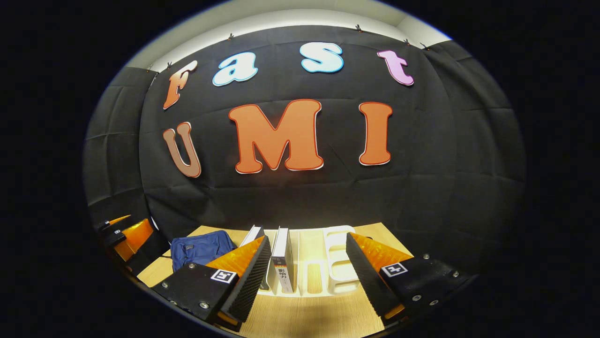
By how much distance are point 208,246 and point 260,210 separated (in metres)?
0.310

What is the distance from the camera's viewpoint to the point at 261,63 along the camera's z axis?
0.443m

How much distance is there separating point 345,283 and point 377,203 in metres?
0.492

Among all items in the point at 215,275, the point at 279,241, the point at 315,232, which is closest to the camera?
the point at 215,275

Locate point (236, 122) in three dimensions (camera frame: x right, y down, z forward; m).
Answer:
(-0.247, -0.217, 0.512)

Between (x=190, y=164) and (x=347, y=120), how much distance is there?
2.333 ft

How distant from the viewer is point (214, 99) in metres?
0.477

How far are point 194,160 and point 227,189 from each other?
219 millimetres

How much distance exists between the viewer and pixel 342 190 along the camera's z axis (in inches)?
24.53

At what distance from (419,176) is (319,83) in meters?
0.660

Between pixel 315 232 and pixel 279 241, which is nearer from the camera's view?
pixel 279 241

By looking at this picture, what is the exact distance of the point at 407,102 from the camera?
0.507 m

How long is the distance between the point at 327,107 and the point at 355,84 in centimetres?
17.9

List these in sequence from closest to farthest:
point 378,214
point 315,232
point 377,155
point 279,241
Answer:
1. point 279,241
2. point 315,232
3. point 377,155
4. point 378,214

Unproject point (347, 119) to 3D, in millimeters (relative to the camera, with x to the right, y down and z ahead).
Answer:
(177, -230, 523)

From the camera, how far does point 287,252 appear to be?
32.6 cm

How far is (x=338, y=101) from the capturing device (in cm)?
50.2

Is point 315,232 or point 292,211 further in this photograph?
point 292,211

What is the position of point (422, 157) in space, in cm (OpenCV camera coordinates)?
(59.5, -8.6, 56.4)

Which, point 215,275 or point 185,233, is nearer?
point 215,275

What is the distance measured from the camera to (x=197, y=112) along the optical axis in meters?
0.489

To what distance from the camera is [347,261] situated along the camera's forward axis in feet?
1.034

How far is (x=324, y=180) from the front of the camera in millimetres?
608
